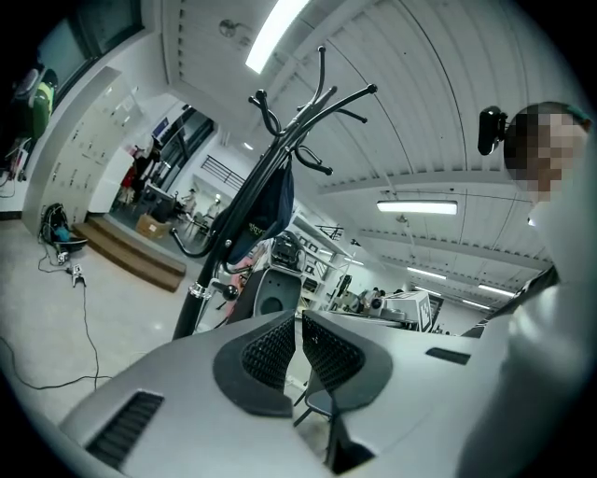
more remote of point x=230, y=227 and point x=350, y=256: point x=350, y=256
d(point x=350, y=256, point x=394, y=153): 2.33 m
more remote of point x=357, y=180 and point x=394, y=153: point x=357, y=180
